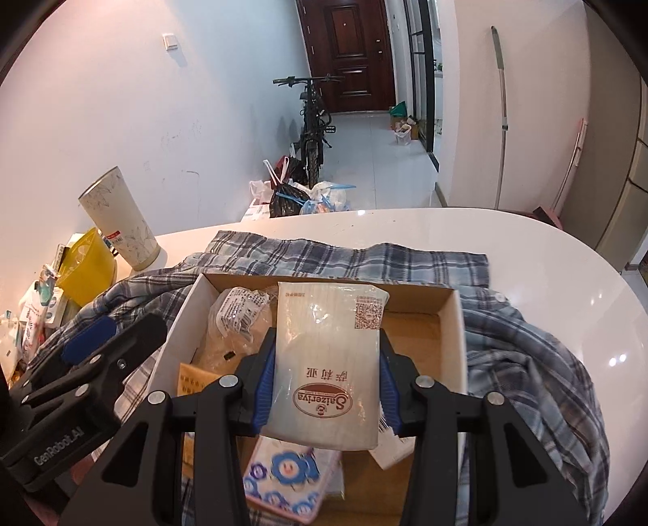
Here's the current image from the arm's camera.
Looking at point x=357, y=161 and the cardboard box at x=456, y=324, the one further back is point x=357, y=161.
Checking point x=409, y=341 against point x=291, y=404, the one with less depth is point x=291, y=404.
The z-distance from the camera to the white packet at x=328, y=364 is 10 cm.
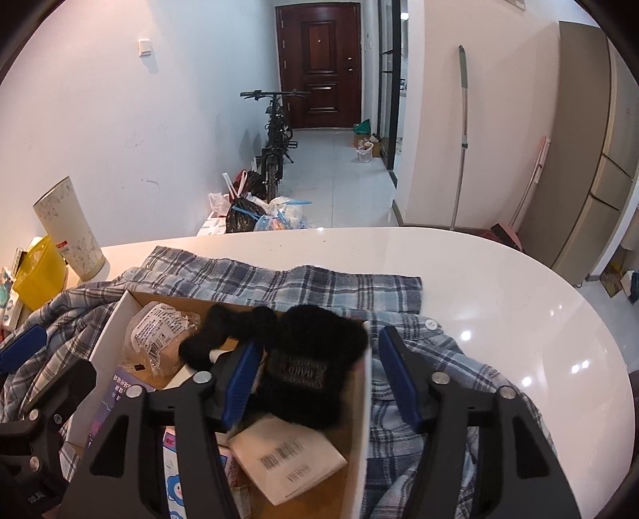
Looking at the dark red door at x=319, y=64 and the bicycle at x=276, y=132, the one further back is the dark red door.
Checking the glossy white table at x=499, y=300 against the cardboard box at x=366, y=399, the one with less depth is the cardboard box.
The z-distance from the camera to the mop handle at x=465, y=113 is 89 cm.
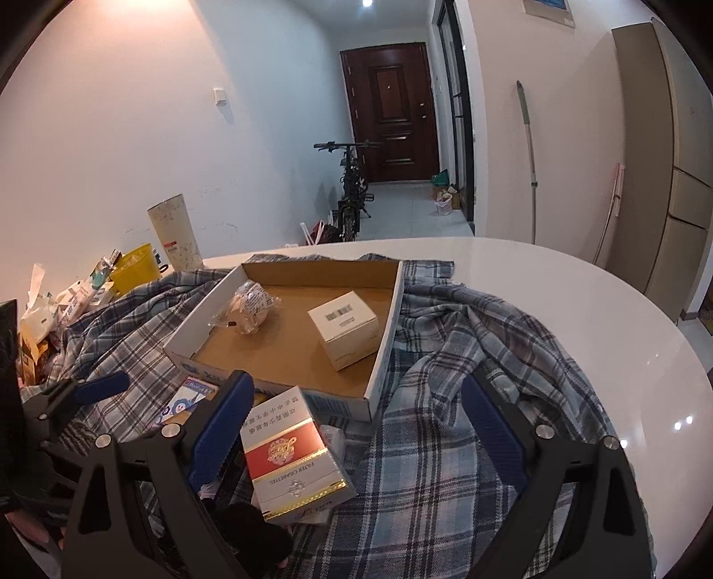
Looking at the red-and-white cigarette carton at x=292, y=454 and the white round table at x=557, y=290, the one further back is the white round table.
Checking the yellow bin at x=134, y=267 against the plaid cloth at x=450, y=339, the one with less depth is the plaid cloth.
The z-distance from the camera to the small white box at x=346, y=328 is 24 cm.
